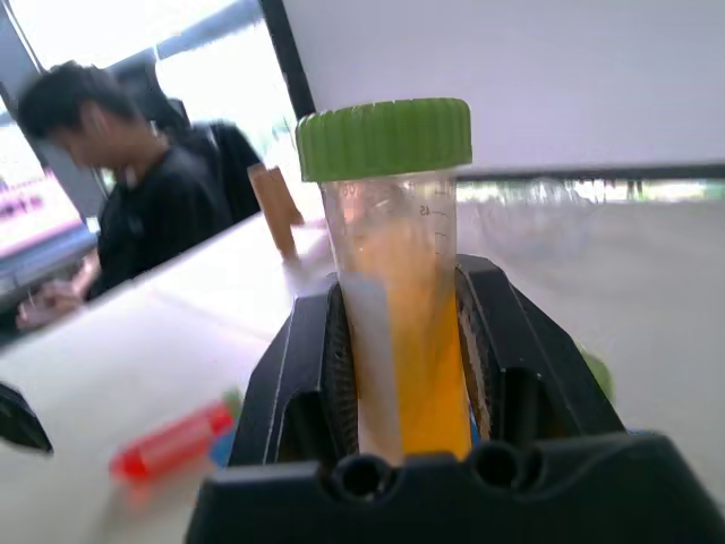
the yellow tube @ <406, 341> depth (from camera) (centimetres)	8.7
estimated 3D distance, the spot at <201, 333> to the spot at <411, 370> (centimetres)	46.3
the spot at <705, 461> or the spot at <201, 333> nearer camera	spot at <705, 461>
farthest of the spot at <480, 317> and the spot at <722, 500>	spot at <722, 500>
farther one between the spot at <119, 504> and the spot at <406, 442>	spot at <119, 504>
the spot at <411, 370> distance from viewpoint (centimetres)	8.9
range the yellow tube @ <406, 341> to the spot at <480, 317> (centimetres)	1.8
